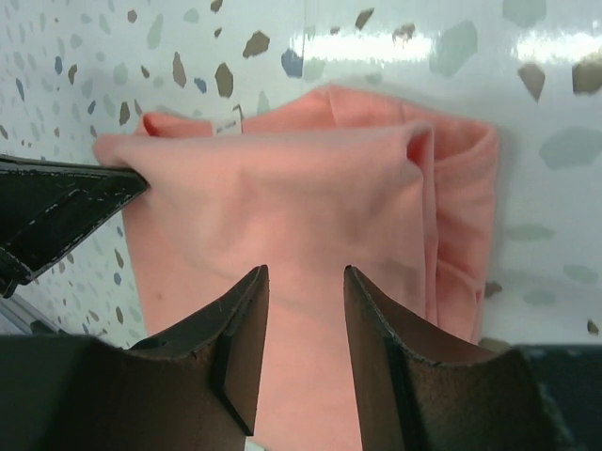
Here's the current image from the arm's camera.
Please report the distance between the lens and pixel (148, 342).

2.9 inches

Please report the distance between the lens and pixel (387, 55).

6.3 inches

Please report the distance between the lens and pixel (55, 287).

18.2 inches

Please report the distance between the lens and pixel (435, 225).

5.8 inches

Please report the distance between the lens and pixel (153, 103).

10.1 inches

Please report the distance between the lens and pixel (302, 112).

7.4 inches

